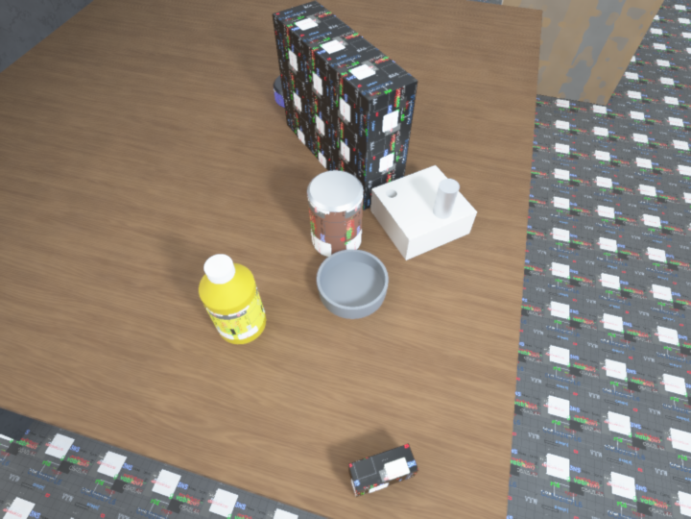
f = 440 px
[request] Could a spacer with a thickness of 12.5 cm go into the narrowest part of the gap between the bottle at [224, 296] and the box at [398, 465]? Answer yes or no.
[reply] Yes
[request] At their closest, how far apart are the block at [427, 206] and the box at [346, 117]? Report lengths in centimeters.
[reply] 0.5
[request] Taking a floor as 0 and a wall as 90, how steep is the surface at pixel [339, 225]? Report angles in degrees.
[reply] 90
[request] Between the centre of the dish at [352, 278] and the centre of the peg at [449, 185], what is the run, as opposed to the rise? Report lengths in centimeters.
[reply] 16.4
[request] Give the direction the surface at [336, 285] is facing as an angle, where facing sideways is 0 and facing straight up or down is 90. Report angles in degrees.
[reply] 90
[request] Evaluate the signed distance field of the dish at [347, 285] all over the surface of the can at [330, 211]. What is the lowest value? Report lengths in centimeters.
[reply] 0.5
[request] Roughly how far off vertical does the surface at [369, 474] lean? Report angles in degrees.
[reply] 90
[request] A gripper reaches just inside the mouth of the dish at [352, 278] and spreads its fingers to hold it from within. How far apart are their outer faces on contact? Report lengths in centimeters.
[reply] 8.9
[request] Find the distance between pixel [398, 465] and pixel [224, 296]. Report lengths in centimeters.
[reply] 25.8
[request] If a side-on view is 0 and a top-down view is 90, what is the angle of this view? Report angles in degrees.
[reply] 55
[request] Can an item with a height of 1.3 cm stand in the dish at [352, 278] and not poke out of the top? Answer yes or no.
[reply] Yes
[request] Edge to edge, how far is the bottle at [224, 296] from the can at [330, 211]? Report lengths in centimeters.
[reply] 11.8
